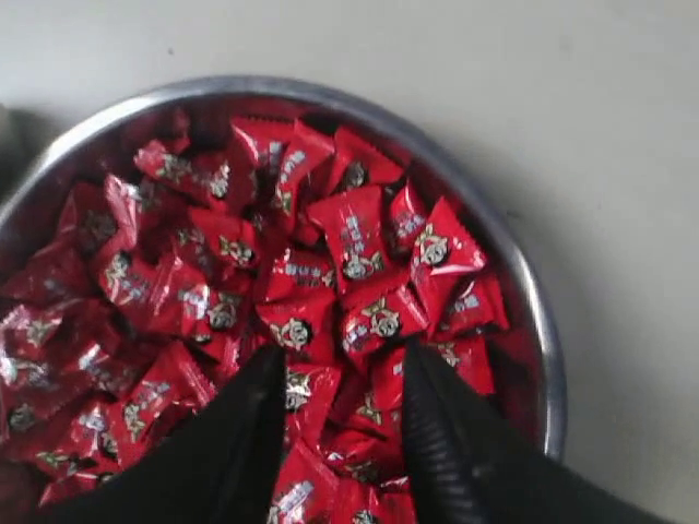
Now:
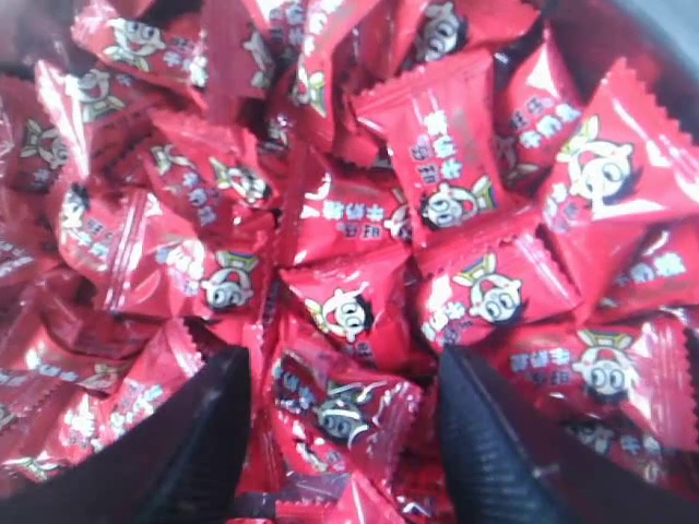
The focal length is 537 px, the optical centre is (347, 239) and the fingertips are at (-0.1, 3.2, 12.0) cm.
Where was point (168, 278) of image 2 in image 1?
[182, 310]
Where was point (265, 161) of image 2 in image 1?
[254, 238]
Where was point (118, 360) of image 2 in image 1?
[138, 367]
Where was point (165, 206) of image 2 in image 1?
[186, 264]
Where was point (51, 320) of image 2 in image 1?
[100, 337]
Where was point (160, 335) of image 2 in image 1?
[166, 351]
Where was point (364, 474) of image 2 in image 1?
[301, 434]
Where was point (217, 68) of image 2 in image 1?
[233, 187]
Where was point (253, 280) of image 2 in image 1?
[238, 311]
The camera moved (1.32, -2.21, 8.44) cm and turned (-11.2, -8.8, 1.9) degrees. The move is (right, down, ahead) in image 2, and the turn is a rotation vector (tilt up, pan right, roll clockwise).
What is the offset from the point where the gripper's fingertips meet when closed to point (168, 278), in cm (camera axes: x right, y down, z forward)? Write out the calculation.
Match in image 1: (182, 310)
Lens distortion: small
With the camera's turn undone = (182, 310) rotated by (11.2, 8.8, -1.9) degrees = (271, 208)
Parallax in x = 271 - 168 = 103 px
Pixels from centre = 271 - 347 = -76 px
Depth = (focal length * move right - pixels from centre * move ahead) / parallax = (537 * 1.32 - (-76) * 8.44) / 103 = (708.84 - (-641.44)) / 103 = 1350.28 / 103 = 13.1 cm
Right of the camera = (x - centre x) * depth / focal length = (168 - 347) * 13.1 / 537 = -4.4 cm
Down from the camera = (y - centre y) * depth / focal length = (278 - 239) * 13.1 / 537 = 1.0 cm
From the fingertips = (right, down, depth) - fingertips = (-4.4, 1.0, 13.1) - (-0.1, 3.2, 12.0) = (-4.3, -2.2, 1.1) cm
Between the fingers? no
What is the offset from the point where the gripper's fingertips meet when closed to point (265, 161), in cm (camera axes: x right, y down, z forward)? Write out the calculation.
Match in image 1: (254, 238)
Lens distortion: small
With the camera's turn undone = (254, 238) rotated by (11.2, 8.8, -1.9) degrees = (335, 134)
Parallax in x = 335 - 265 = 70 px
Pixels from centre = 335 - 347 = -12 px
Depth = (focal length * move right - pixels from centre * move ahead) / parallax = (537 * 1.32 - (-12) * 8.44) / 70 = (708.84 - (-101.28)) / 70 = 810.12 / 70 = 11.6 cm
Right of the camera = (x - centre x) * depth / focal length = (265 - 347) * 11.6 / 537 = -1.8 cm
Down from the camera = (y - centre y) * depth / focal length = (161 - 239) * 11.6 / 537 = -1.7 cm
From the fingertips = (right, down, depth) - fingertips = (-1.8, -1.7, 11.6) - (-0.1, 3.2, 12.0) = (-1.7, -4.9, -0.4) cm
Between the fingers? no
